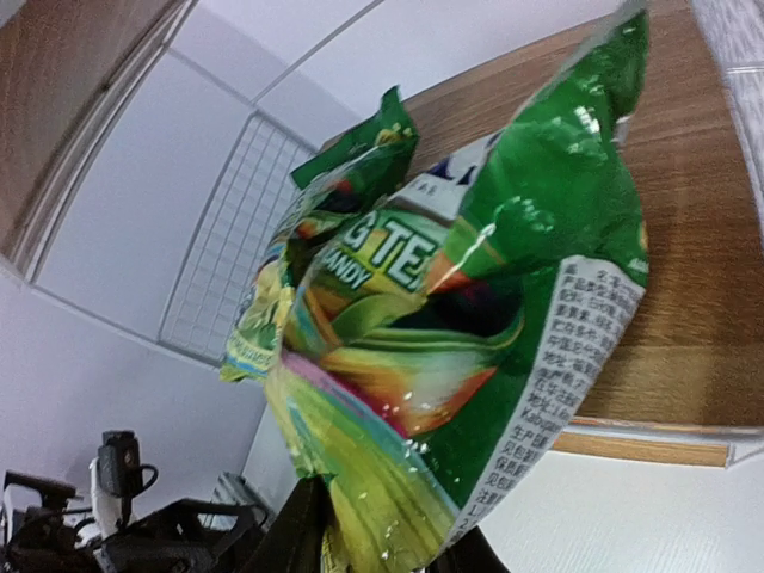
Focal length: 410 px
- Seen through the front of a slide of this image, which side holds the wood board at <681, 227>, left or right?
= right
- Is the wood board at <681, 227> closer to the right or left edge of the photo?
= right
